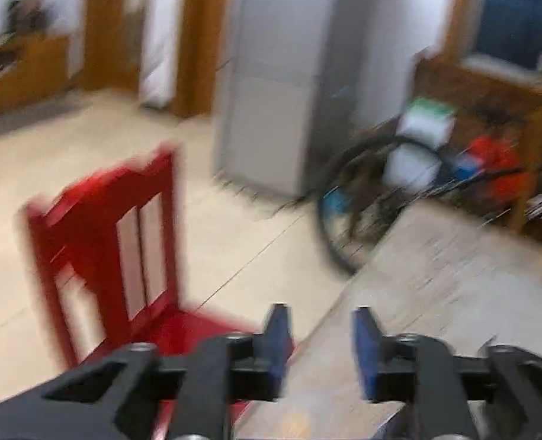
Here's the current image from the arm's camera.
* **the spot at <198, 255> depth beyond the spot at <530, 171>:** 0.54 m.
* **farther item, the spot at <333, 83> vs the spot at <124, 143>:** The spot at <124, 143>.
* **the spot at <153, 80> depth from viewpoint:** 3.05 m.
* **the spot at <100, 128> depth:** 3.02 m.
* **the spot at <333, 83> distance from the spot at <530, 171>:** 1.10 m.
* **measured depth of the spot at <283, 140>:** 2.13 m.
